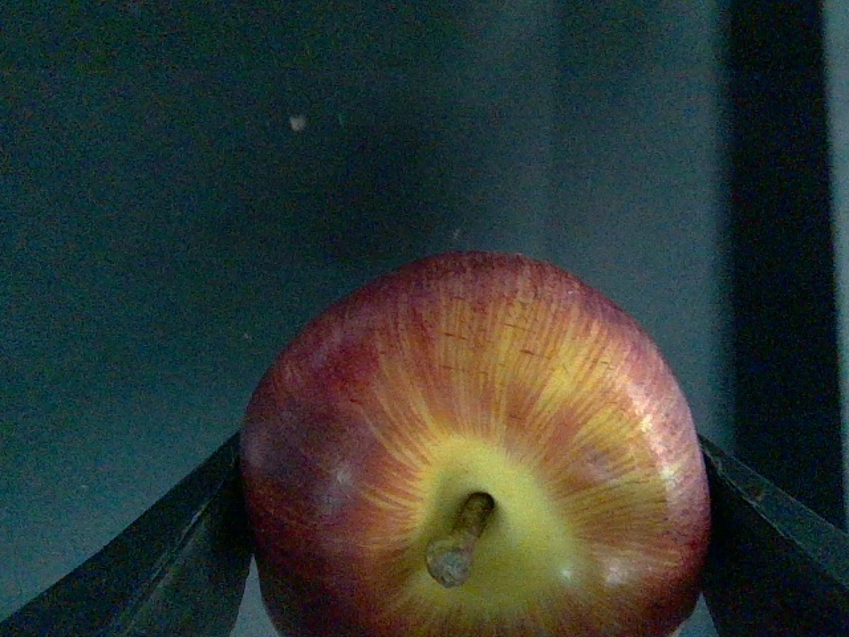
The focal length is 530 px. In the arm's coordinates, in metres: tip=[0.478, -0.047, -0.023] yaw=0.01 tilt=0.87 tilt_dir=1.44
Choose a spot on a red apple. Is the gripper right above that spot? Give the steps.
Red apple: at (471, 451)
Where the gripper would land: (466, 443)
Gap right in the image ≈ -0.007 m
Gap up in the image ≈ -0.005 m
Image right, in the arm's axes = (cos(yaw), sin(yaw)) = (cos(0.01), sin(0.01)) = (1.000, 0.010)
Image up, in the arm's axes = (-sin(yaw), cos(yaw)) = (-0.010, 1.000)
Move = gap right * image right + gap up * image up = -0.007 * (1.000, 0.010) + (-0.005) * (-0.010, 1.000) = (-0.007, -0.005) m
Target = tip + move = (0.478, -0.047) + (-0.007, -0.005) = (0.471, -0.052) m
Length of the move = sqrt((-0.007)^2 + (-0.005)^2) = 0.009 m
Lined up (within 0.02 m)? 0.009 < 0.02, so yes
